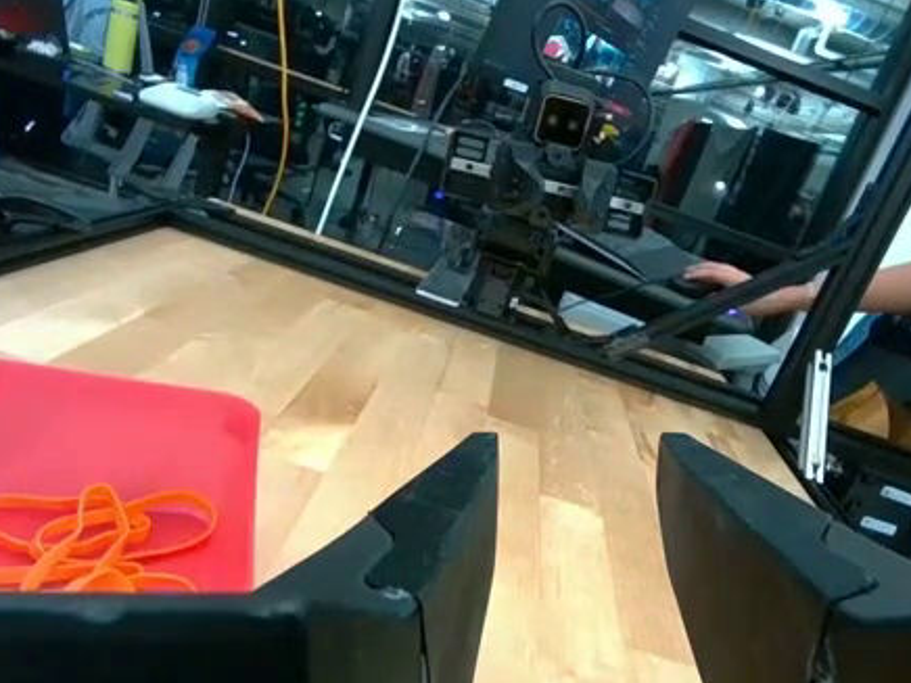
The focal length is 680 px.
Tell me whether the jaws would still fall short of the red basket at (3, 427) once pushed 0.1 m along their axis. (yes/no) Yes
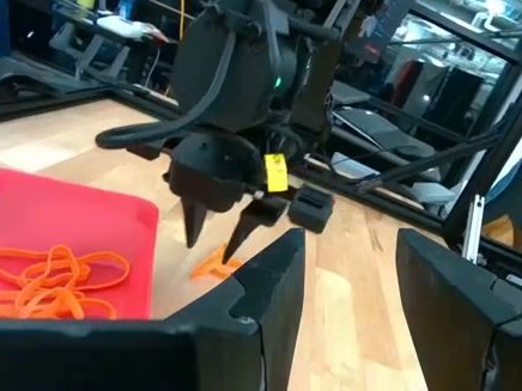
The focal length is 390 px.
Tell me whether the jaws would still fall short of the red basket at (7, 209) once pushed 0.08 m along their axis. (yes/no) Yes
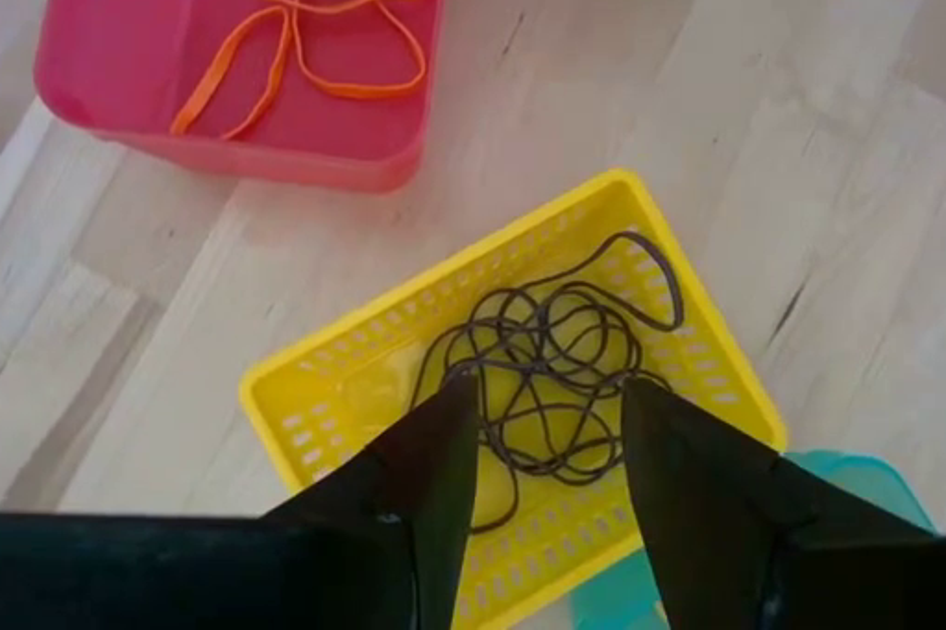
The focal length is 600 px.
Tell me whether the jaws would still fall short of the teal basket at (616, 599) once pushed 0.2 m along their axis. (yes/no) No
